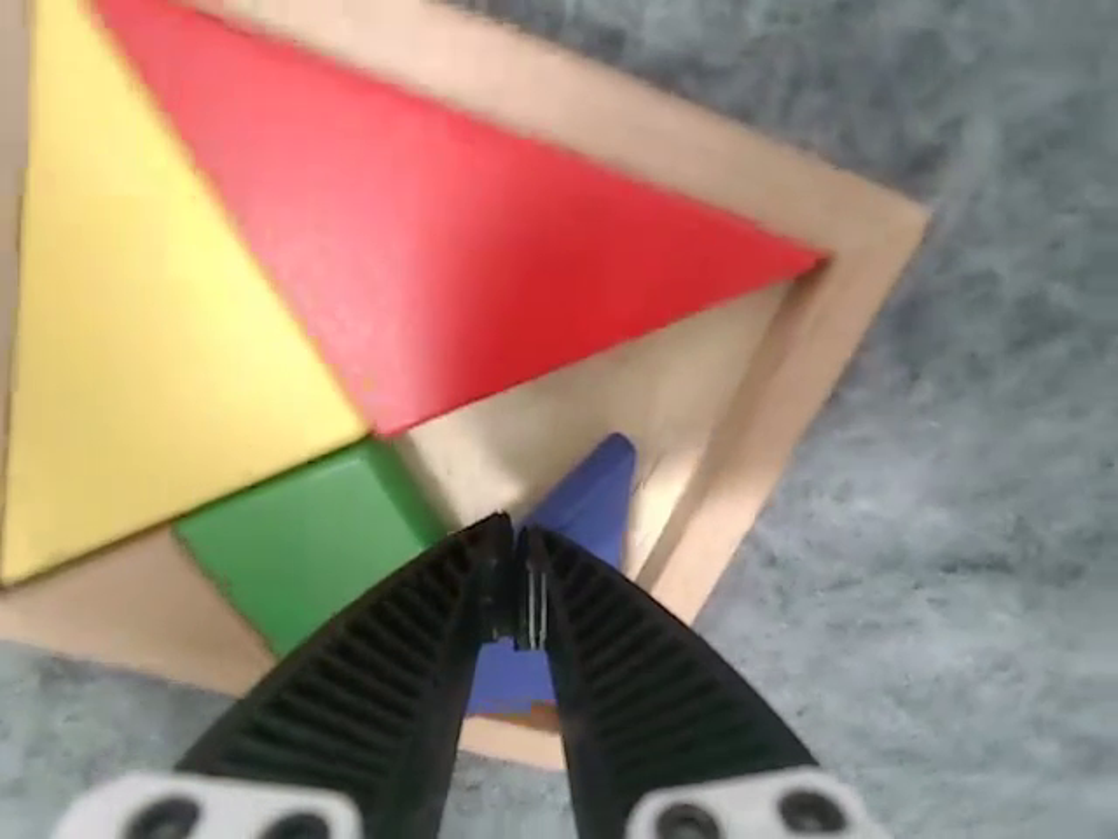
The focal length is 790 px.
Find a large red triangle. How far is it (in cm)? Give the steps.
Location: (451, 254)
Edges: (354, 401), (464, 114)
Size in pixels = sqrt((464 - 354)^2 + (401 - 114)^2) = 307 px
Actual size: about 4.3 cm
Distance = focal length * actual size / size in pixels = 790 * 4.3 / 307 = 11.1 cm
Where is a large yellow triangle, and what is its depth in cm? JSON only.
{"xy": [168, 388], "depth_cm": 11.3}
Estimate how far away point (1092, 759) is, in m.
0.166
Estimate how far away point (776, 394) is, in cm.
11.6
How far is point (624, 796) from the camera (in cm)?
7.9
